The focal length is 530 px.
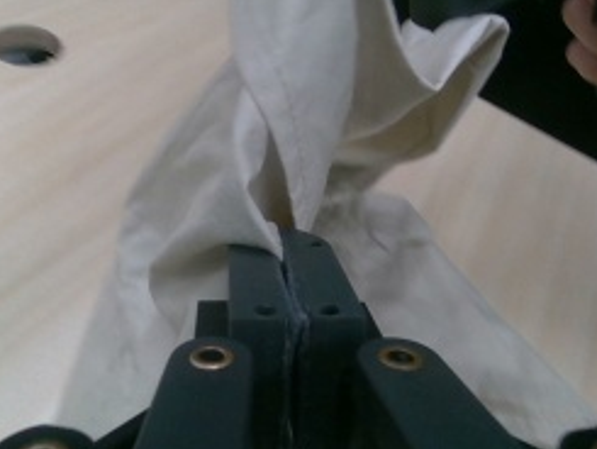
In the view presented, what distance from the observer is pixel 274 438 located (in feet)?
0.27

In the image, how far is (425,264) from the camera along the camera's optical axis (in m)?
0.32

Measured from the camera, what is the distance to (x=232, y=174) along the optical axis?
4.34 inches

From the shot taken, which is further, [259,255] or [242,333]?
[259,255]

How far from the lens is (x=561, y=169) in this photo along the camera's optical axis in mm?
455

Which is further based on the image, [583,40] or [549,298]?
[549,298]

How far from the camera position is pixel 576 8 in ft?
0.78

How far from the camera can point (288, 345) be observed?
0.08 m

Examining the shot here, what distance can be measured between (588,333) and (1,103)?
0.38 meters

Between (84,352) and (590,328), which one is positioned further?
(590,328)

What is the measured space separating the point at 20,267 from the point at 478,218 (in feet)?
0.95

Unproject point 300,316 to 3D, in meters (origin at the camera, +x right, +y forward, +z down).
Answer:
(0.000, 0.082, 0.014)

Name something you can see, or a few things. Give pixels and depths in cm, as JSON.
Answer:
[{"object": "fabric", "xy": [317, 93], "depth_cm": 12.6}]

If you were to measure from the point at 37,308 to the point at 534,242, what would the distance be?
317 mm

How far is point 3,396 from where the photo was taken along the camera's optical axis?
19.8 cm

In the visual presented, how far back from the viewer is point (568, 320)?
33.9 centimetres

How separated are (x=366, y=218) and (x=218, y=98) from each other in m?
0.21

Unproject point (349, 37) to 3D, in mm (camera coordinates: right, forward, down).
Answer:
(12, 129, -44)
